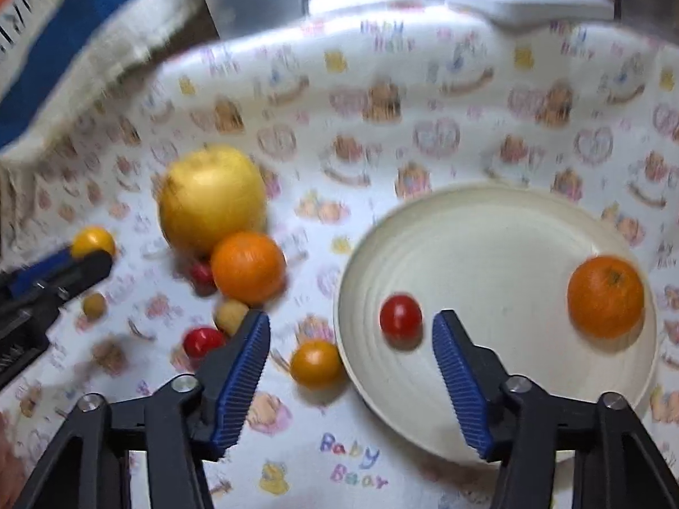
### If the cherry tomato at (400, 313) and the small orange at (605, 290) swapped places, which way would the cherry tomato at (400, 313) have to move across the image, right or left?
right

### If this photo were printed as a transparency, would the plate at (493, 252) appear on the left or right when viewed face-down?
left

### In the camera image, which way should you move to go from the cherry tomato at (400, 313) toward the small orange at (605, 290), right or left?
right

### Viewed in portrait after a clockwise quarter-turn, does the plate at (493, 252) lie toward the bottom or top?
bottom

